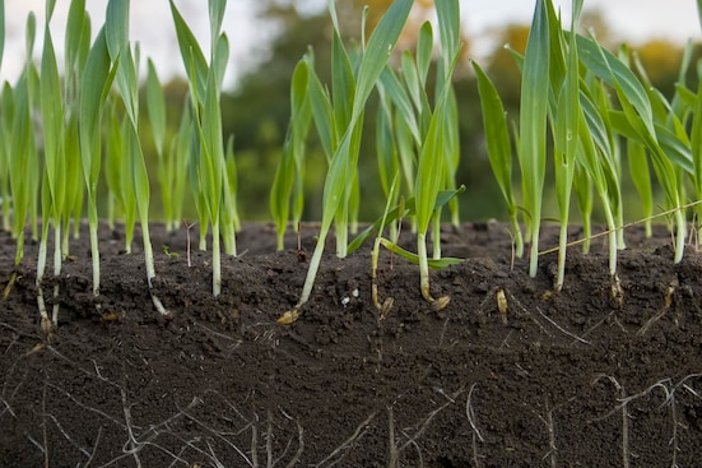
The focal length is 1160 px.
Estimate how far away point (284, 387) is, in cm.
35.2
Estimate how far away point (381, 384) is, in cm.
34.9
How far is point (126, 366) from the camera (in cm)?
35.6
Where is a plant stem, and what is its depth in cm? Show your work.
Position in the image: (217, 259)
Edges: (215, 221), (217, 295)
Apparent size = sqrt((217 - 215)^2 + (295 - 221)^2) = 74 px
Actual size: about 2.3 cm
Depth = focal length * actual size / apparent size = 1160 * 2.3 / 74 = 36.1 cm
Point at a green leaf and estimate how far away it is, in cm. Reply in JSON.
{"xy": [445, 0], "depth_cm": 35.2}
